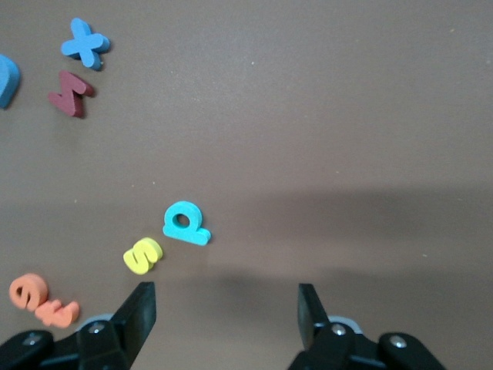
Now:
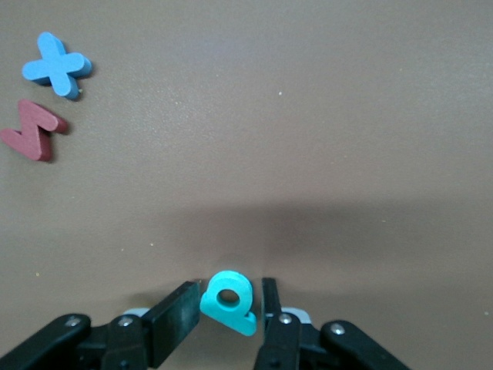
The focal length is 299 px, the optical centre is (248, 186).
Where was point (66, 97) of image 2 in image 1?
[92, 68]
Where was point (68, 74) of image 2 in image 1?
[92, 50]
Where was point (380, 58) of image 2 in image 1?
[340, 31]
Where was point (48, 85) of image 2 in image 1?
[79, 59]
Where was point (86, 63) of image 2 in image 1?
[105, 41]
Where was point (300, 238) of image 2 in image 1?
[266, 183]
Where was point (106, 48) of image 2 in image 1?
[120, 28]
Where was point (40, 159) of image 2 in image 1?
[75, 115]
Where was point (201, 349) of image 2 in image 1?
[189, 265]
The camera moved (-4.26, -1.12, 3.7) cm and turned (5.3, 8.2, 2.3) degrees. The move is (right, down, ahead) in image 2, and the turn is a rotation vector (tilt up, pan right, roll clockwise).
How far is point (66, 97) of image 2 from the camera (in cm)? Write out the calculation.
Match in image 1: (92, 68)
Lens distortion: small
With the camera's turn undone = (92, 68) rotated by (-5.3, -8.2, -2.3) degrees = (35, 97)
Parallax in x = 35 - 66 = -31 px
Pixels from centre = 35 - 248 = -213 px
Depth = (focal length * move right - pixels from centre * move ahead) / parallax = (299 * (-4.26) - (-213) * 3.7) / (-31) = (-1273.74 - (-788.1)) / (-31) = -485.64 / (-31) = 15.7 cm
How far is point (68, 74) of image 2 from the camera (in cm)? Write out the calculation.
Match in image 1: (92, 50)
Lens distortion: small
With the camera's turn undone = (92, 50) rotated by (-5.3, -8.2, -2.3) degrees = (35, 79)
Parallax in x = 35 - 68 = -33 px
Pixels from centre = 35 - 248 = -213 px
Depth = (focal length * move right - pixels from centre * move ahead) / parallax = (299 * (-4.26) - (-213) * 3.7) / (-33) = (-1273.74 - (-788.1)) / (-33) = -485.64 / (-33) = 14.7 cm
